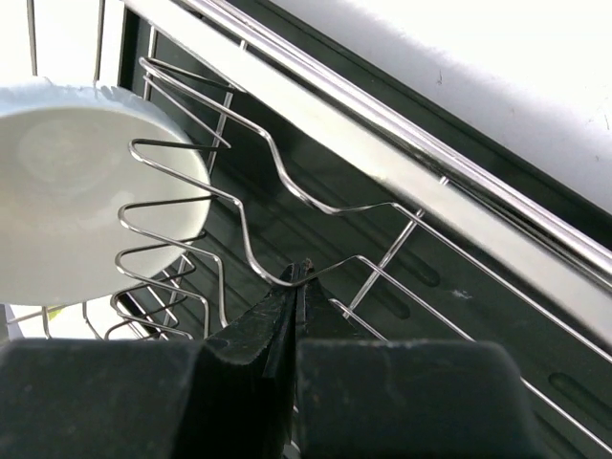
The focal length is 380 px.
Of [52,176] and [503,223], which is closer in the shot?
[503,223]

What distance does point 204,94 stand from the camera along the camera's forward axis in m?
0.232

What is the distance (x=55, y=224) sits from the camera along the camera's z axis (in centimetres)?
20.2

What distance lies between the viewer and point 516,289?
17.1 cm

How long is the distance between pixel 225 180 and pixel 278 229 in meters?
0.051

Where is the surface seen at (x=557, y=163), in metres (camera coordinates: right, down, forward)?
(0.101, -0.027, 0.154)

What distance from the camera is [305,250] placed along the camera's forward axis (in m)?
0.233

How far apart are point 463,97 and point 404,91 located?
0.087ft

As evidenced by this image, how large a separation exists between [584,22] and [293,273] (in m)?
0.142

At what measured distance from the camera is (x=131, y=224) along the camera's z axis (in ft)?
0.697

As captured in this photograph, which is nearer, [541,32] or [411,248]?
[541,32]

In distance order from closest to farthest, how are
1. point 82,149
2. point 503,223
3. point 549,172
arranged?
point 503,223 < point 549,172 < point 82,149

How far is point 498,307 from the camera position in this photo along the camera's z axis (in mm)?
178

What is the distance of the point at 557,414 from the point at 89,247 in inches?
10.20

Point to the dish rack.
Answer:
(382, 172)

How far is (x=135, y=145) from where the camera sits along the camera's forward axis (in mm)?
187

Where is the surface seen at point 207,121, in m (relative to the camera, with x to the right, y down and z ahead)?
(-0.068, -0.067, 0.239)

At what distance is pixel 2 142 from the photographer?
0.168m
